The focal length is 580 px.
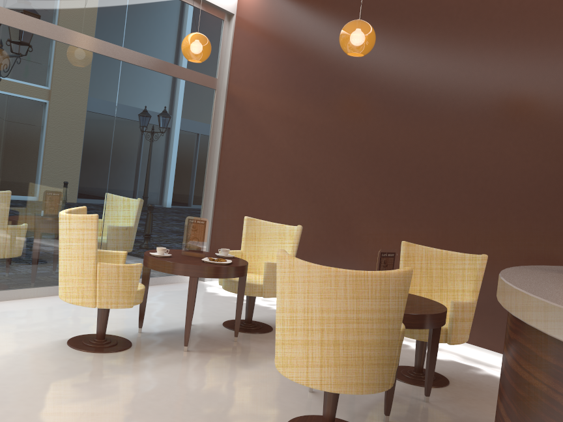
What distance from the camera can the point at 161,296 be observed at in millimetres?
6372

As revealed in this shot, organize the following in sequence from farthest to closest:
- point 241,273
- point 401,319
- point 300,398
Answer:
point 241,273, point 300,398, point 401,319

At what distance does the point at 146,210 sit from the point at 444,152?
3378 millimetres

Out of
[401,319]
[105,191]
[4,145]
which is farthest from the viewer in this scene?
[105,191]

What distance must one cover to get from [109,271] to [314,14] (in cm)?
415

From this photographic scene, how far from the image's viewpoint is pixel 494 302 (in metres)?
5.26

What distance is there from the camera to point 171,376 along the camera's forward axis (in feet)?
12.9

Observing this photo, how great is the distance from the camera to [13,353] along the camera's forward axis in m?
4.00

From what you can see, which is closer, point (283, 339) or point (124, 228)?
point (283, 339)

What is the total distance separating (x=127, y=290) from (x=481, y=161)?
3.39 metres

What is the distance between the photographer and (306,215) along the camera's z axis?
6.72 metres

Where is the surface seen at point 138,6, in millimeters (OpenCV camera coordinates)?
(-1562, -2230, 6237)

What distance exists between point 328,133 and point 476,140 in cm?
174

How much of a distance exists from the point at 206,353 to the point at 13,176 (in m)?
2.49

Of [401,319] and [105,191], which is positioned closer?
[401,319]

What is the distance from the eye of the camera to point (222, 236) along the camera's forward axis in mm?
7446

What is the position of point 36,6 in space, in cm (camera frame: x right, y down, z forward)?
(-226, -190, 528)

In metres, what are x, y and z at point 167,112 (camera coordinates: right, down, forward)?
(-1.34, -1.17, 6.78)

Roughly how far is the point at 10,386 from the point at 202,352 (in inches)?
58.2

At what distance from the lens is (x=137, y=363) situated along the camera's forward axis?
162 inches

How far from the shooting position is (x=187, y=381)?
12.7 feet

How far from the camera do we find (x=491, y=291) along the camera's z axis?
17.3 ft

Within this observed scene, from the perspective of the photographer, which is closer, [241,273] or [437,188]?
[241,273]
